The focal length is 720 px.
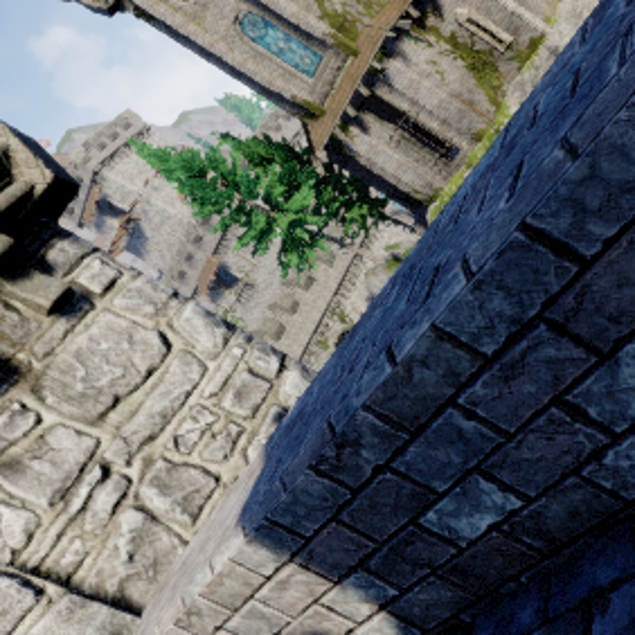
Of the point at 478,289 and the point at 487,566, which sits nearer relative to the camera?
the point at 478,289

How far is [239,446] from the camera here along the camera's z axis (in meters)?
7.22

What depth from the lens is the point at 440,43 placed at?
30.6 meters

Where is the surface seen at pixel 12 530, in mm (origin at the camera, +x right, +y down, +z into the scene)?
(-2208, 1570, 6134)

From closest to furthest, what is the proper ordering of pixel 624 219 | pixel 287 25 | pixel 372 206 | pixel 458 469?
pixel 624 219
pixel 458 469
pixel 287 25
pixel 372 206

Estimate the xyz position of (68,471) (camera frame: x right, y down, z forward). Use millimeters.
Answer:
(-1947, 1229, 6530)

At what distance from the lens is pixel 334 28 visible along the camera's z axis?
96.9 feet

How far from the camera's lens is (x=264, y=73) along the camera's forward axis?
31685mm

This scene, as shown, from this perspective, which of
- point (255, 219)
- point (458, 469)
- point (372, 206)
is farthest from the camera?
point (372, 206)

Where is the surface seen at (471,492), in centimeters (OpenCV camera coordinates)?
(56, 62, 257)

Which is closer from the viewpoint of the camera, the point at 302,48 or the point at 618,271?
the point at 618,271

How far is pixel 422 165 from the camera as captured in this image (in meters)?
32.1

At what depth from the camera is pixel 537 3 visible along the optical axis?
30457 millimetres

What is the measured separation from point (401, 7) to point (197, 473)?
28.0 metres

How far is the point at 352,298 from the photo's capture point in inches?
2444

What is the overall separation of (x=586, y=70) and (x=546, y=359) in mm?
824

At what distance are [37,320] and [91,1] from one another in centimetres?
2922

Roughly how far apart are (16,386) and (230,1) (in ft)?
89.6

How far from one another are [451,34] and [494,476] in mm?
31487

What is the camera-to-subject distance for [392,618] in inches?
133

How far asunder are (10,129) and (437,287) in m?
6.61

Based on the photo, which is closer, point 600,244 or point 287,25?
point 600,244

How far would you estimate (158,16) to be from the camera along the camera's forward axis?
31564 millimetres
